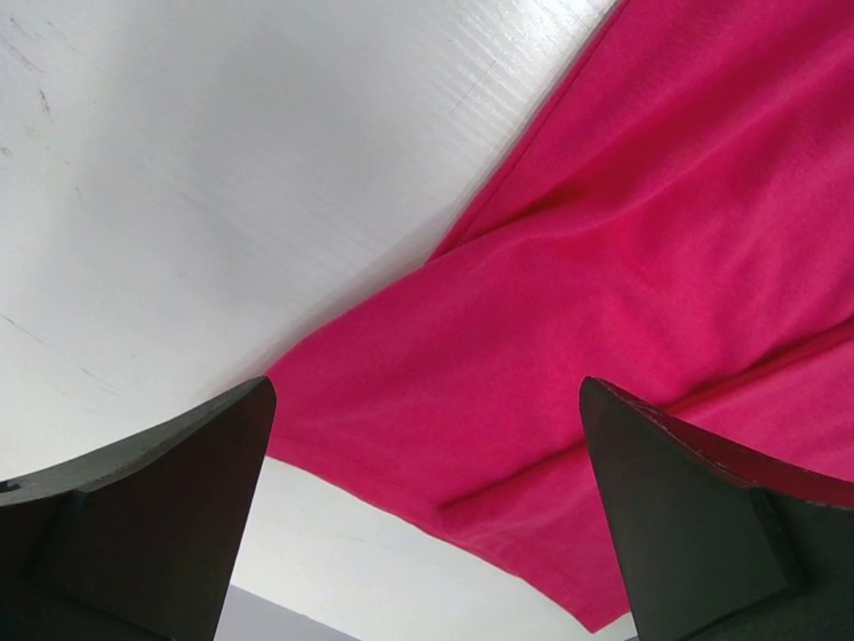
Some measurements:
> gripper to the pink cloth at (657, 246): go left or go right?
right
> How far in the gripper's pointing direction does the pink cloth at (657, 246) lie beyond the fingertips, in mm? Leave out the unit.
59
